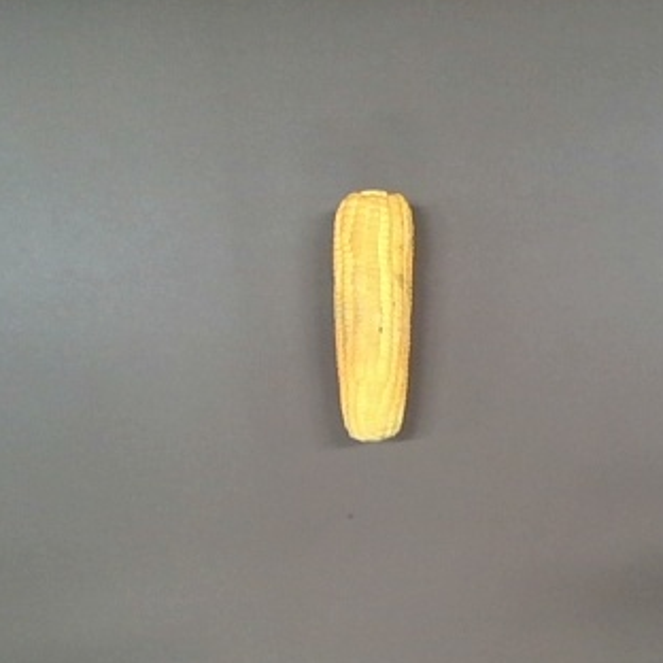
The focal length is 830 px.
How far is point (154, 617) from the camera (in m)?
0.57
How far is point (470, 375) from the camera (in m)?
0.56
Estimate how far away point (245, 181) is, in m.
0.53
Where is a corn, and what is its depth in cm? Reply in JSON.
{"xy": [375, 224], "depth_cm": 49.3}
